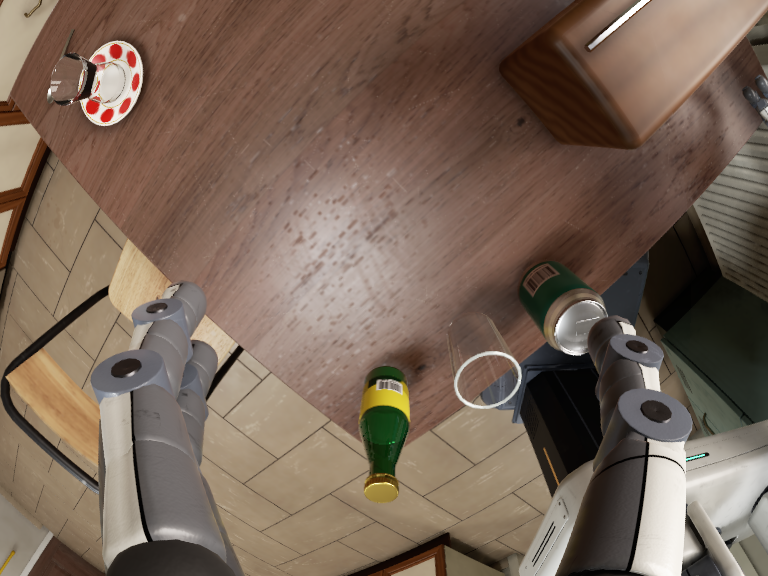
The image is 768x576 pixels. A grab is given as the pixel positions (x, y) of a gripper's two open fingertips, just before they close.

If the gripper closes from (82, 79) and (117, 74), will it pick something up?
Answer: Yes

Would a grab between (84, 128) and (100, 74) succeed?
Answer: No

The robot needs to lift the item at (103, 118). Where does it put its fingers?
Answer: [[80, 118], [103, 41]]

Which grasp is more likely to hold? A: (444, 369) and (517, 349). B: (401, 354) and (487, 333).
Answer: A

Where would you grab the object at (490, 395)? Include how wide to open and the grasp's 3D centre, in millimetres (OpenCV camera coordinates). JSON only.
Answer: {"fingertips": [[442, 379], [522, 349]], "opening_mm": 87, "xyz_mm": [100, 78, 382]}

